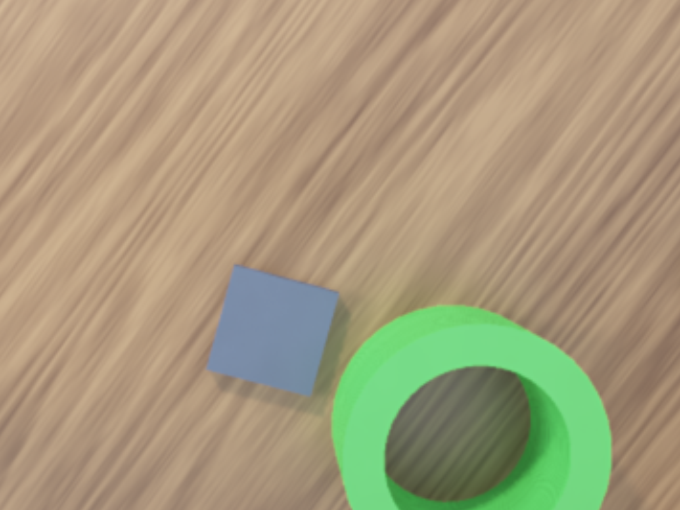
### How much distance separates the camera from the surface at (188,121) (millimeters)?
About 341mm.

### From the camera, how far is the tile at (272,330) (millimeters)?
The camera is 346mm from the tile at (272,330).

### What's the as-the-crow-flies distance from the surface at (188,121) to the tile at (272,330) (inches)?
About 3.9in apart.

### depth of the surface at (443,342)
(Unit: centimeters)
That's 31.2cm.

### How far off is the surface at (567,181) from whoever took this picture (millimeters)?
360mm from the camera.

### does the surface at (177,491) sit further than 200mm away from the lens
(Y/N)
Y

